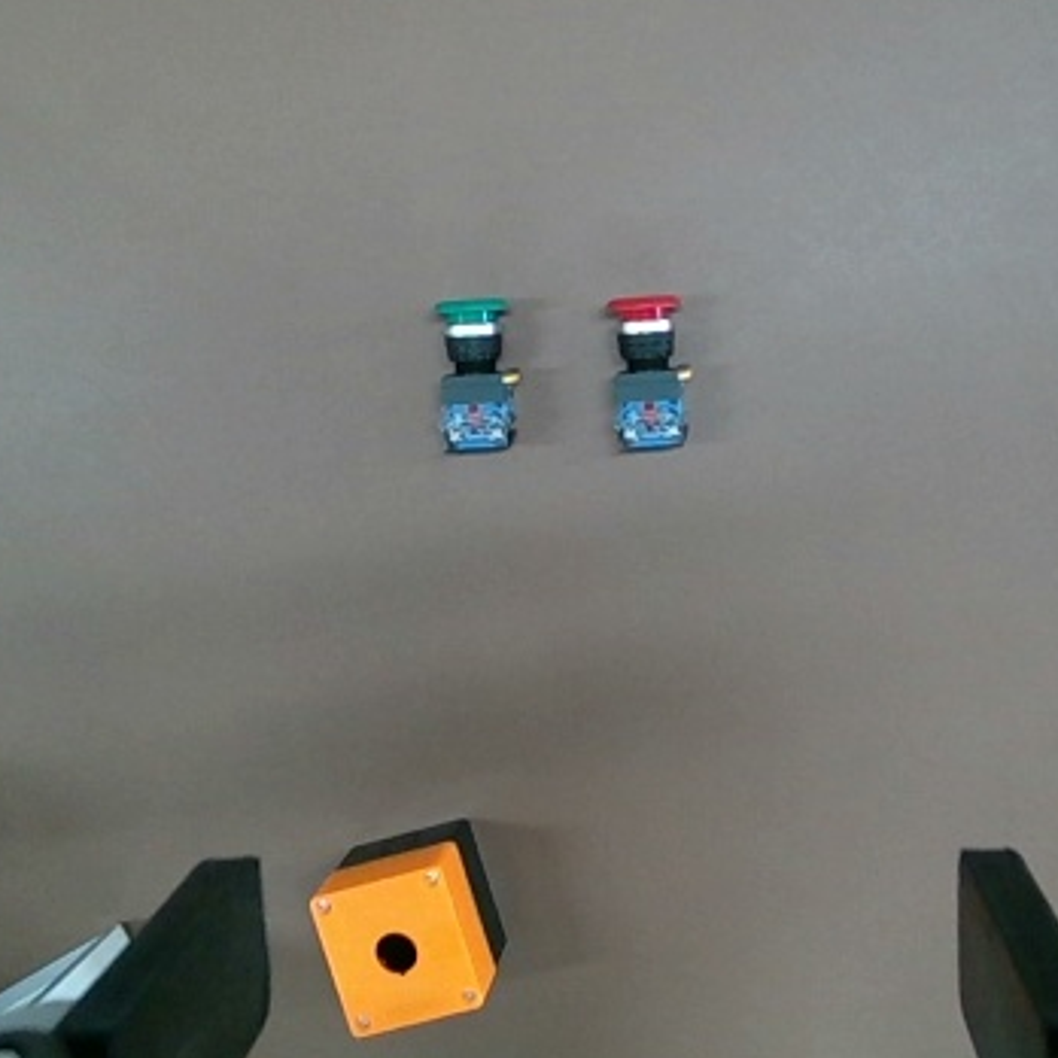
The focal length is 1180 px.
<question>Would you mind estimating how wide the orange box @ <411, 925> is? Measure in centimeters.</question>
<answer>Best guess: 9 cm.</answer>
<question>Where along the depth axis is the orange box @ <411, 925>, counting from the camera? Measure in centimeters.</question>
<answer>Close to 60 cm.</answer>
